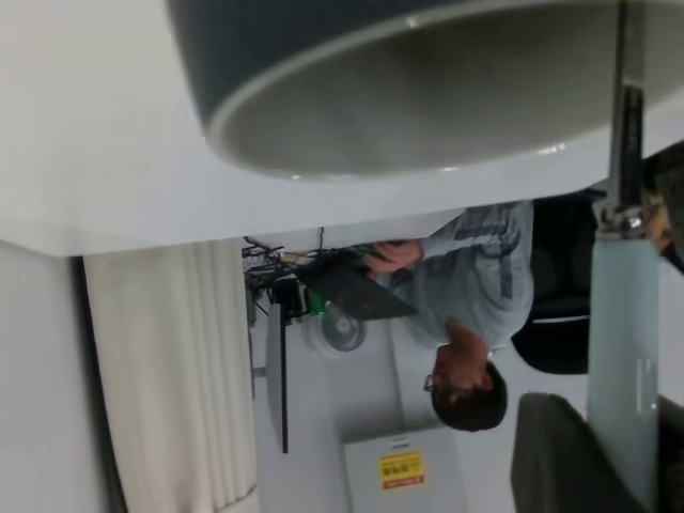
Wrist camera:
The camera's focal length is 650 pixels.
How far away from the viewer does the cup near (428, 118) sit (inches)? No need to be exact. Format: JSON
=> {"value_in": 5}
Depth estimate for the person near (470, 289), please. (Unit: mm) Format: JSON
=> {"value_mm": 1890}
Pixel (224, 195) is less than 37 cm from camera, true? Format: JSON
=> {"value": false}
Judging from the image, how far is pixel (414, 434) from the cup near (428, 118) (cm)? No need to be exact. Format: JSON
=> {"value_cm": 298}
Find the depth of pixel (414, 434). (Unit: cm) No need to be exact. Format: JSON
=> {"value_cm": 298}
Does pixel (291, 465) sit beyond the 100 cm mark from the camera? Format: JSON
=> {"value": true}
